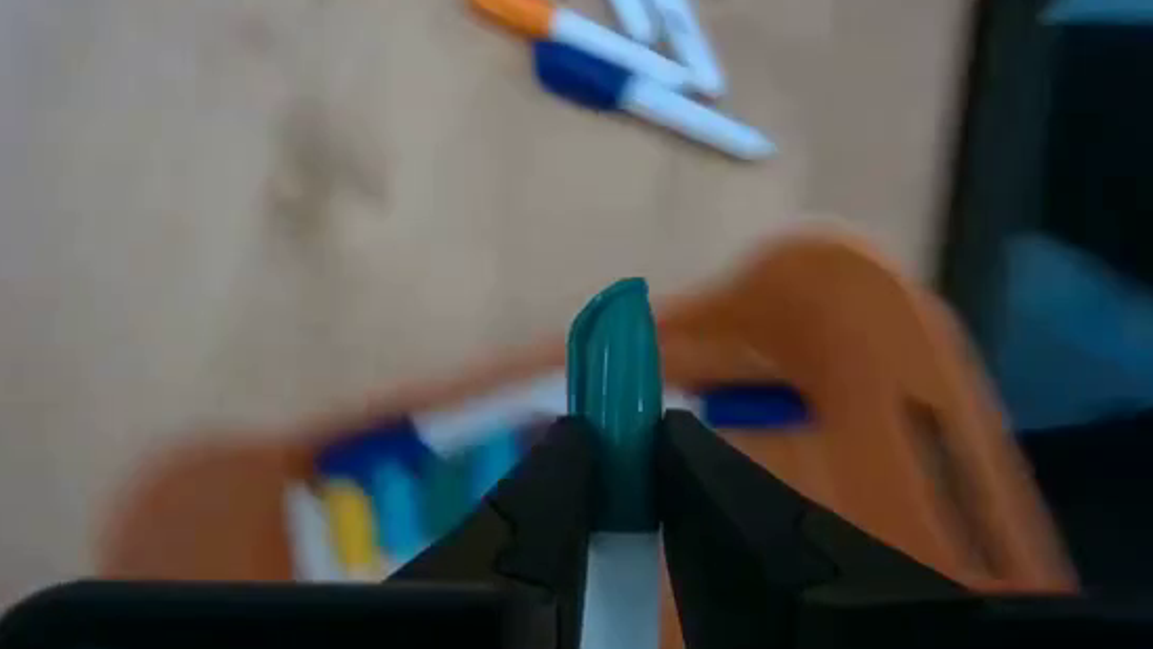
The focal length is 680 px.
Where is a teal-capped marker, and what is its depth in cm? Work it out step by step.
Location: (612, 332)
Opposite edges: (570, 404), (660, 404)
Span in pixels = 660 - 570 = 90 px
True span ≈ 1.4 cm
Distance = focal length × true span / span in pixels = 680 × 1.4 / 90 = 10.6 cm
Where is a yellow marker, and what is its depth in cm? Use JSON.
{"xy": [347, 500], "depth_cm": 23.3}
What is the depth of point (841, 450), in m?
0.220
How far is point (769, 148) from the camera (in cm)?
24.5
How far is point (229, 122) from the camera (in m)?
0.257
